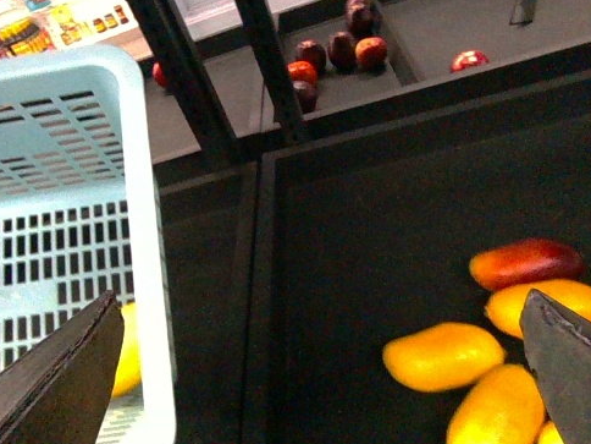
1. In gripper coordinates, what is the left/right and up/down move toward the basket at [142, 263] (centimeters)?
8.9 centimetres to the left and 12.2 centimetres down
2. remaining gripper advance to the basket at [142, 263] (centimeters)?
16.8 centimetres
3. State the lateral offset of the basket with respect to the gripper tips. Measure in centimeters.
8.9 centimetres to the left
